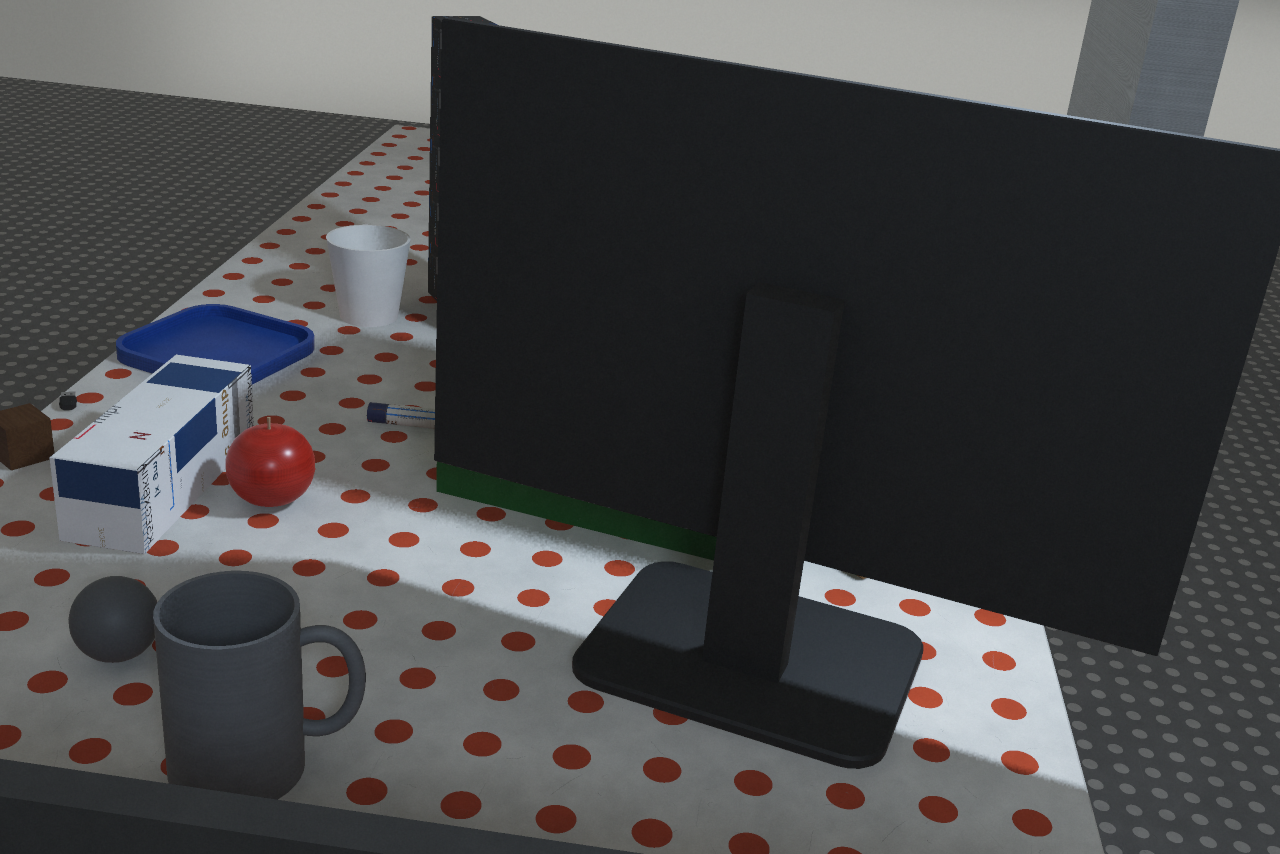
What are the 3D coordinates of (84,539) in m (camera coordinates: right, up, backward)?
(-0.418, -0.085, -1.027)

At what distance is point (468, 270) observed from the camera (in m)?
0.926

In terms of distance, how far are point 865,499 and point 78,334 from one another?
3018mm

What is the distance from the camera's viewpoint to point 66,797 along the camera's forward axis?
0.526 meters

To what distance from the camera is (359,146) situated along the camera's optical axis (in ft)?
17.241

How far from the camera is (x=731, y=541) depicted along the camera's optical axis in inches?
35.35

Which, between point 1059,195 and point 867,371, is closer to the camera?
point 1059,195

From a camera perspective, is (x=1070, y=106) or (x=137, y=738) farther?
(x=1070, y=106)

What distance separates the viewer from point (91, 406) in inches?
48.74

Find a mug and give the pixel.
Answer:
(241, 687)

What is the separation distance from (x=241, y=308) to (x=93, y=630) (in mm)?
662

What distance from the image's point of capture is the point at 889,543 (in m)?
0.885

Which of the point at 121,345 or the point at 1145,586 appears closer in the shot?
the point at 1145,586

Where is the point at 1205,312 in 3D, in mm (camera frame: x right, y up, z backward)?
(313, 63, -756)

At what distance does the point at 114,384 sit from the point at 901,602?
753 millimetres

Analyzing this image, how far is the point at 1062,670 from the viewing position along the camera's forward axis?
2463 millimetres

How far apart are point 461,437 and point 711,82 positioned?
321 mm

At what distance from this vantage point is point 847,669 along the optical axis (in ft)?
3.112

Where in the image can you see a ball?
(113, 619)
